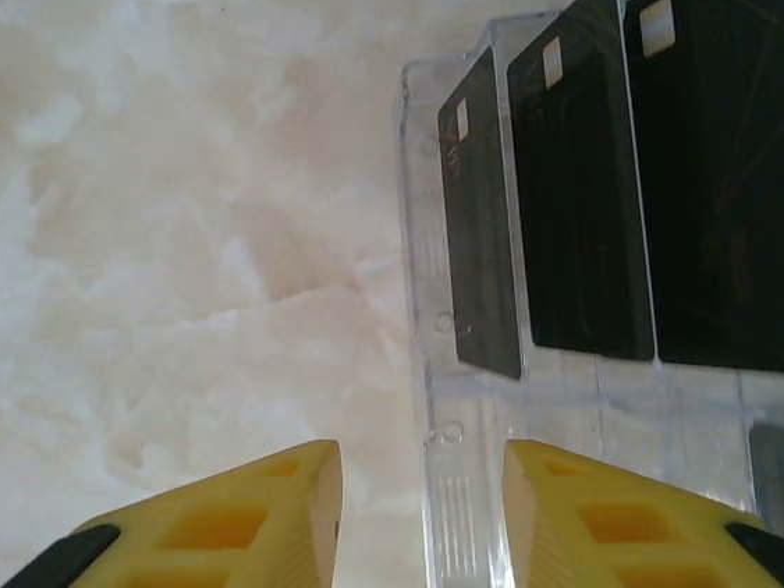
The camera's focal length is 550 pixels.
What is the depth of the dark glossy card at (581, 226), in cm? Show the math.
Real size ~ 8.5 cm
Endpoints: (561, 16), (594, 352)
Size in pixels = sqrt((594 - 561)**2 + (352 - 16)**2) = 338 px
Distance from the camera = focal length * real size / size in pixels = 550 * 8.5 / 338 = 13.8 cm
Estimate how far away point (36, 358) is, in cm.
19.3
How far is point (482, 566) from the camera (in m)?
0.18
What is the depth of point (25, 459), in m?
0.19
